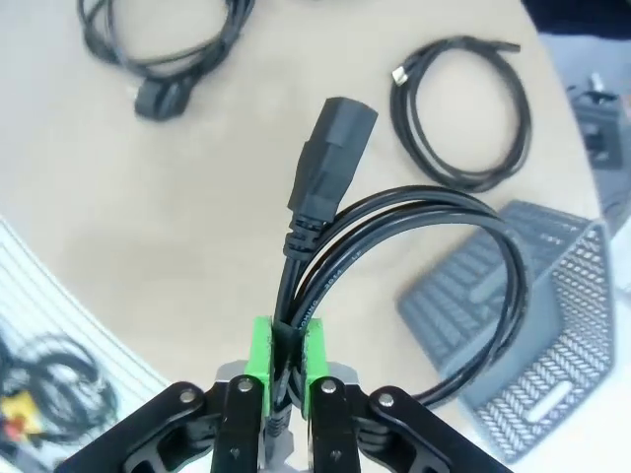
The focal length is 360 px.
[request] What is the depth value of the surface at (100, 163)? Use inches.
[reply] Roughly 11.0 inches.
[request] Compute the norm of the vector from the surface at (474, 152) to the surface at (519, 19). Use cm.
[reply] The distance is about 17.7 centimetres.
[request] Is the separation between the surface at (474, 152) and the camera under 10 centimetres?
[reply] Nope
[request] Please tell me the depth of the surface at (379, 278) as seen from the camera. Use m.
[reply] The depth is 0.375 metres.
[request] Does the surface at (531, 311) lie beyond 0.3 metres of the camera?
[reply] Yep
